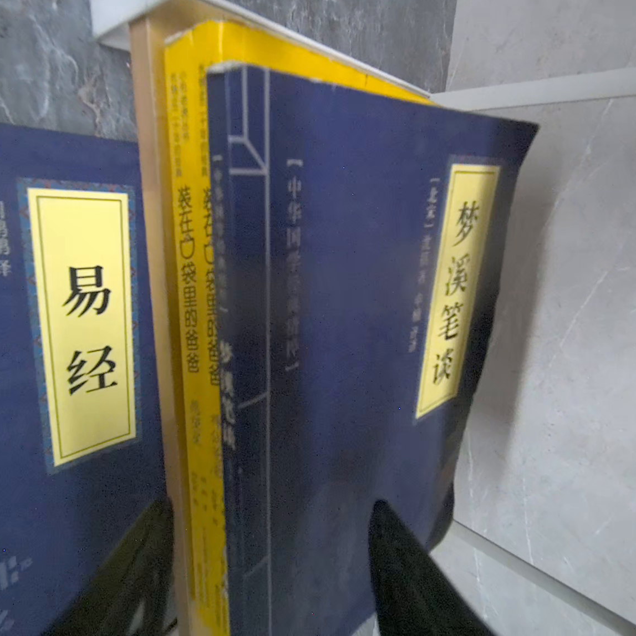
[request] left or right of the gripper, the yellow book at pixel 192,258? Tell me briefly.
[reply] From what I can see, left.
[request] Determine the axial distance between the fingertips and the yellow book at pixel 192,258. Measure in centimetres. Answer in a sentence.
[reply] The yellow book at pixel 192,258 is 5.2 centimeters ahead.
[request] up or down in the picture so the gripper points at the navy book at pixel 367,317
Answer in a sentence.
[reply] Move the hand up.
[request] How far above or below the gripper's pointing line does the yellow book at pixel 192,258 sit in the in-hand camera, in centimetres? Answer in a sentence.
[reply] Nudge it 4.6 centimeters up.
[request] After a 1.8 centimeters push forward along its pointing axis, is the end effector still shy of the navy book at pixel 367,317?
[reply] Yes.
